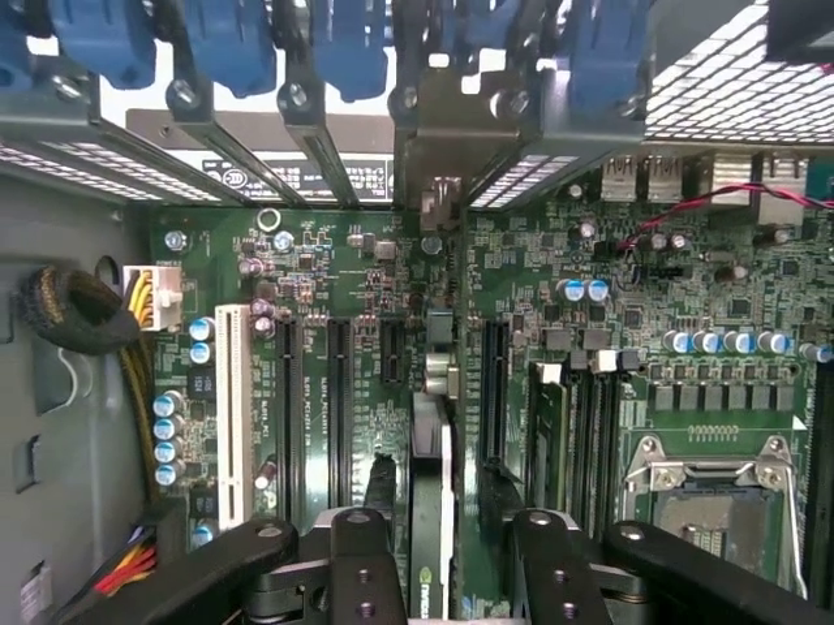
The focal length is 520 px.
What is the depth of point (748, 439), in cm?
21.5
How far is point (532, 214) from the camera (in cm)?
20.5
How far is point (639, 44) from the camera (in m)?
0.08
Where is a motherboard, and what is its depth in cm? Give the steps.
Pixel: (635, 380)
Edges: (157, 414), (813, 404)
Span in the image = sqrt((813 - 157)^2 + (414 - 404)^2) = 656 px
Actual span ≈ 27.0 cm
Distance = focal length * actual span / span in the image = 520 * 27.0 / 656 = 21.4 cm
